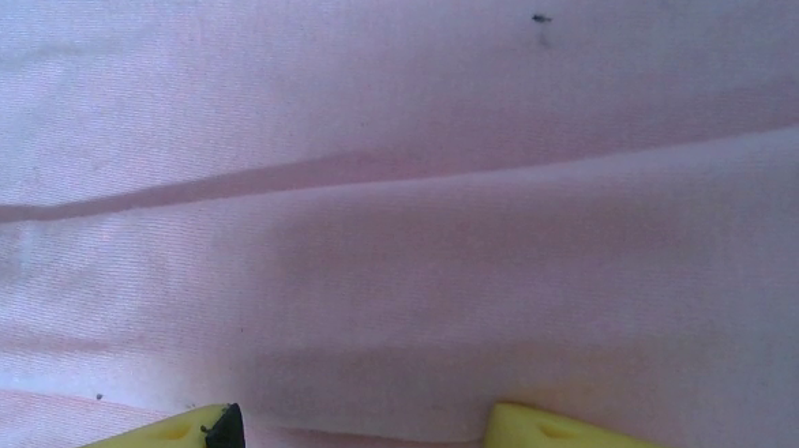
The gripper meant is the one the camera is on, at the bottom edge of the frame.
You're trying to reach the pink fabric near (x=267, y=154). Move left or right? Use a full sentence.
To center on the pink fabric near (x=267, y=154), the arm must translate left.
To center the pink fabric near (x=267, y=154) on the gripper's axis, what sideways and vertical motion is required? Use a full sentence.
The in-plane displacement from the gripper axis to the pink fabric near (x=267, y=154) amounts to 20 mm to the left and 38 mm up.
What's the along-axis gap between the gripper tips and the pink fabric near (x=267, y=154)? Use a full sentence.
To be level with the pink fabric near (x=267, y=154), the gripper must still advance 37 mm.
